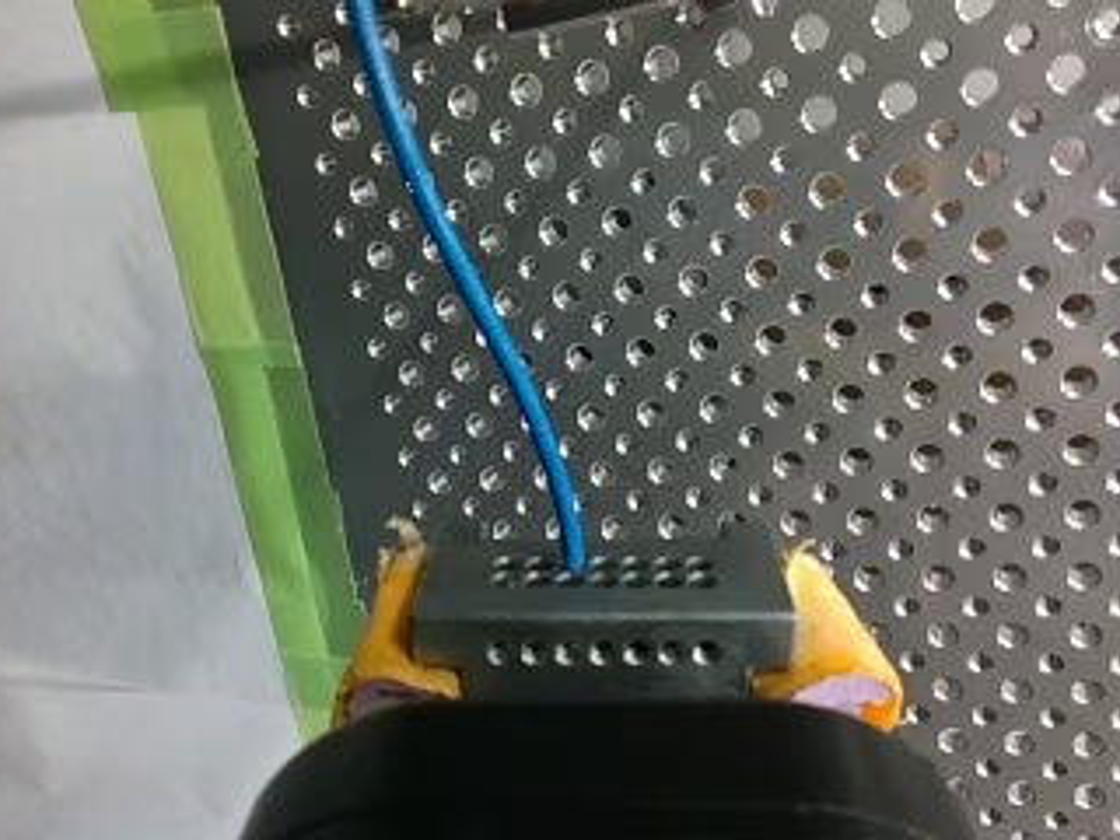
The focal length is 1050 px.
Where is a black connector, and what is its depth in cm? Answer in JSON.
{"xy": [603, 607], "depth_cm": 11.4}
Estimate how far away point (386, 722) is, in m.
0.09
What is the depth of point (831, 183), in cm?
28.8
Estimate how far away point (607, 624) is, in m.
0.11
